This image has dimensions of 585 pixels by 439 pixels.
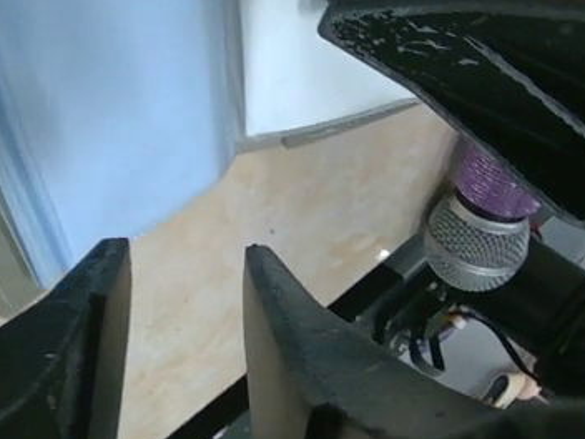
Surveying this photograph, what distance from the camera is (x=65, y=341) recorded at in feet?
0.290

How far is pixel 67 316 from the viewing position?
0.098m

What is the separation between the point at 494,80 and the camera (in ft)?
0.571

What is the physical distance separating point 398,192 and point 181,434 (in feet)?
0.512

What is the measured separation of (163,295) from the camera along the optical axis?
25.2 cm

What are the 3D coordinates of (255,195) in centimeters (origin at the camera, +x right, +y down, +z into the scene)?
(-1.4, -0.9, 25.6)

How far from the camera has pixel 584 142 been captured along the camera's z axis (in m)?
0.176

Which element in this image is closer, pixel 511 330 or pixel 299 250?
pixel 299 250

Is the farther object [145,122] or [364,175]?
[364,175]

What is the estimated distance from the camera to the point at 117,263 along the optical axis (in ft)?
0.415

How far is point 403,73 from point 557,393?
31.7cm

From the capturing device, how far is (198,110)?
182 mm

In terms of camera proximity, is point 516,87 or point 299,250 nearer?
point 516,87

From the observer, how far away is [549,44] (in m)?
0.159

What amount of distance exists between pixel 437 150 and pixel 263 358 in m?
0.263

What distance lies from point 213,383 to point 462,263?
0.140 m

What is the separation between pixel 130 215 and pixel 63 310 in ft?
0.299

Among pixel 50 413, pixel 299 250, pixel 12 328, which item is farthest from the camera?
pixel 299 250

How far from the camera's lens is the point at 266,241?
285 millimetres

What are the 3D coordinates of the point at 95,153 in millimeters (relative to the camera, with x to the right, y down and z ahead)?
(-47, -15, 164)

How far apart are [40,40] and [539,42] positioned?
4.12 inches

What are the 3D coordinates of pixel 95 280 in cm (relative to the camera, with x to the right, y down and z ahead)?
(-3.2, 1.0, 11.5)

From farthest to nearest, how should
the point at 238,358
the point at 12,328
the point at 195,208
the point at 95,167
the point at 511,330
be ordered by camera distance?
the point at 511,330
the point at 238,358
the point at 195,208
the point at 95,167
the point at 12,328
